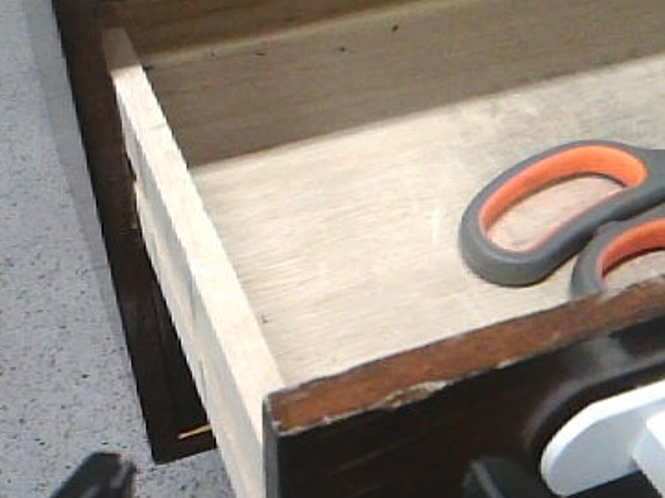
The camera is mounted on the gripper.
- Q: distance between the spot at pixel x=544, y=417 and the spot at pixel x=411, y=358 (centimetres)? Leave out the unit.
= 3.5
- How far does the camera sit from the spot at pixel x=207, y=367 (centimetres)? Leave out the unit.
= 21.3
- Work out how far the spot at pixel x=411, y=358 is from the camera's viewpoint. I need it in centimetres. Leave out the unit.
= 15.9
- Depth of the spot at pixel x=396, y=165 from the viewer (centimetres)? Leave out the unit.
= 32.0
